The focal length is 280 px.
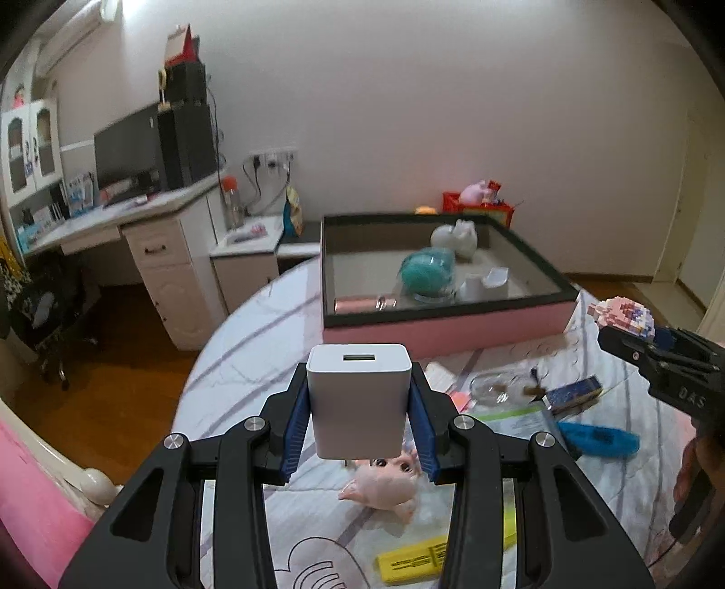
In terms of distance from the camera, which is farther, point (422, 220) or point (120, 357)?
point (120, 357)

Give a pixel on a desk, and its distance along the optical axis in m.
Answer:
(136,227), 0.791 m

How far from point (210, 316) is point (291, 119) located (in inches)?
37.97

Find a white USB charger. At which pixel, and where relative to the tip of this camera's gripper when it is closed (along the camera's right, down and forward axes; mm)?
[359, 401], offset (2, 4, -30)

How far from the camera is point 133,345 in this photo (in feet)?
3.910

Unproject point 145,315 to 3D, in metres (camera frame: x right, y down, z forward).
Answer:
(-1.334, 0.106, 1.400)

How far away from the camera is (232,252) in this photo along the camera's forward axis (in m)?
1.061

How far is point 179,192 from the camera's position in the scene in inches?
33.88

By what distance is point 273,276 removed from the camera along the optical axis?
113.6 centimetres

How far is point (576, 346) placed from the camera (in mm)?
243

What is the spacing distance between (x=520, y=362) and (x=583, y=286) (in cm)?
212.7

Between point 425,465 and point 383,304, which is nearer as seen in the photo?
point 425,465

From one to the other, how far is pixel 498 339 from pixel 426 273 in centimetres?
10.5

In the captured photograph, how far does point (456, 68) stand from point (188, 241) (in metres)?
1.429

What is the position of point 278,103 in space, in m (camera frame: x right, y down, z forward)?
(-0.358, -0.909, 1.033)

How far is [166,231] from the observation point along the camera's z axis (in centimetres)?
82.3

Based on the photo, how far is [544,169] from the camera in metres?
1.231

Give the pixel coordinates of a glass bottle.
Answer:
[494,385]

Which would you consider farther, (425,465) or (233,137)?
(233,137)

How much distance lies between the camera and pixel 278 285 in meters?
0.351

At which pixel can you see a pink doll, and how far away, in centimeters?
[385, 485], 13.2 centimeters

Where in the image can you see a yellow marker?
[413,562]
